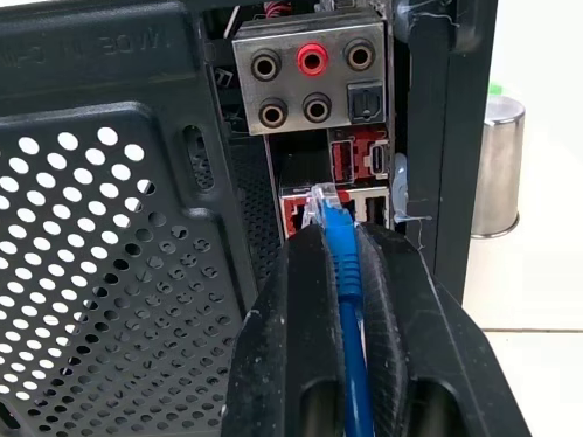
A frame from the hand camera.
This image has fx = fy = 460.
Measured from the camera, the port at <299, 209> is 0.142 m away.
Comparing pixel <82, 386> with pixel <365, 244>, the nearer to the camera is pixel <365, 244>.
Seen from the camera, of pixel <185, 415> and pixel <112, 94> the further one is pixel <185, 415>.
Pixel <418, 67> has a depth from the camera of 0.111 m.
